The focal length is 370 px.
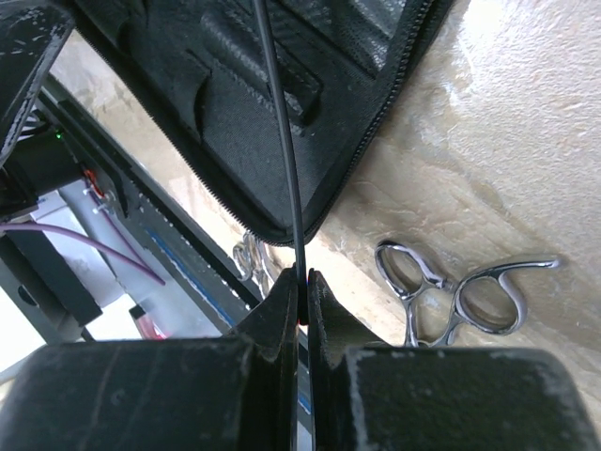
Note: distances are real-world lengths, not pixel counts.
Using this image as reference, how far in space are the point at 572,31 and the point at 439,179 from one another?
0.05m

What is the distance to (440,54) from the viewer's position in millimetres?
96

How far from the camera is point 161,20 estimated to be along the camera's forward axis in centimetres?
15.9

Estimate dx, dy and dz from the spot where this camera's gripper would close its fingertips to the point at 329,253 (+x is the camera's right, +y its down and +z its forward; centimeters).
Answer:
(1.2, -0.7, 3.5)

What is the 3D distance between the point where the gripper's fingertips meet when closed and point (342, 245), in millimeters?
31

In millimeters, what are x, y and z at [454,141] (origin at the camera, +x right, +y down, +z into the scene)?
(42, -26, 107)

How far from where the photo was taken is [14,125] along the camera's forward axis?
0.16m

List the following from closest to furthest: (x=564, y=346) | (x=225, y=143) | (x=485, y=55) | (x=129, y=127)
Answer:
(x=485, y=55) < (x=564, y=346) < (x=225, y=143) < (x=129, y=127)

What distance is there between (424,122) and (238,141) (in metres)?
0.08

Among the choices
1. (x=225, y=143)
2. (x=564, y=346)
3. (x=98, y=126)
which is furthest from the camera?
(x=98, y=126)

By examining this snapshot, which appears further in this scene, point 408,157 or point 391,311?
point 391,311

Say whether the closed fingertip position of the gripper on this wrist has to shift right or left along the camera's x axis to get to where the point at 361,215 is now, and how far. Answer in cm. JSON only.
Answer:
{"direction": "right", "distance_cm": 2.3}

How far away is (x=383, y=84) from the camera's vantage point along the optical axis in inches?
3.77

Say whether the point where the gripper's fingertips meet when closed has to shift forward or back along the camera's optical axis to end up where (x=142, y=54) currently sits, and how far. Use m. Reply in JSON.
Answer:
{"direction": "forward", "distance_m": 0.035}

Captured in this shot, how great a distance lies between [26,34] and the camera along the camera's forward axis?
0.455 feet

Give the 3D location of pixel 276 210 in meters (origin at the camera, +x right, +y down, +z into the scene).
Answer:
(-0.014, -0.009, 0.163)

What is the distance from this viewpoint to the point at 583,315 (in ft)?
0.35

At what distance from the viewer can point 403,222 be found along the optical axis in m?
0.14

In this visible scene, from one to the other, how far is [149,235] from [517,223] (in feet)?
1.25

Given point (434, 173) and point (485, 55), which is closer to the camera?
point (485, 55)

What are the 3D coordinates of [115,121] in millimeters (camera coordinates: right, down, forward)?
(-165, -94, 315)

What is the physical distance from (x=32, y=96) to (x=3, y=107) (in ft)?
0.04

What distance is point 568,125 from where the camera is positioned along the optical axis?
8.4 centimetres

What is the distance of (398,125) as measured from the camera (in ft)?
0.38

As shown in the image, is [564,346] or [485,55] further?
[564,346]

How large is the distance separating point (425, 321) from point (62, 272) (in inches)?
31.28

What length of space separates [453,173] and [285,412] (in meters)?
0.09
